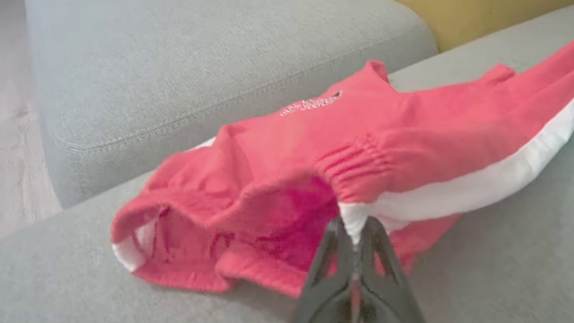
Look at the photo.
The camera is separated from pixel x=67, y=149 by 45 cm.
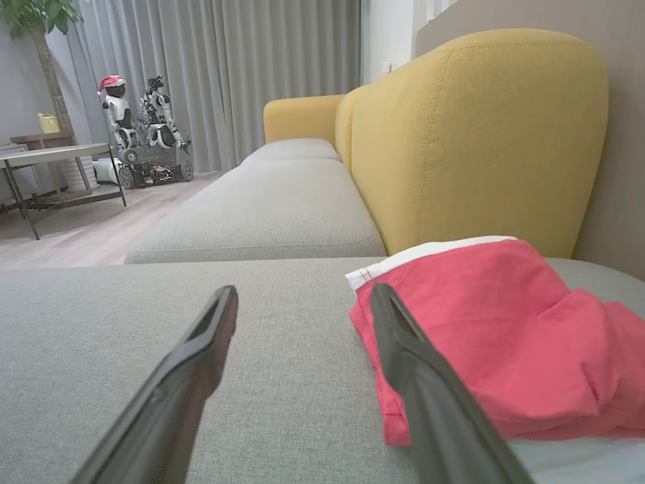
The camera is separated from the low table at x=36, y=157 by 172 cm.
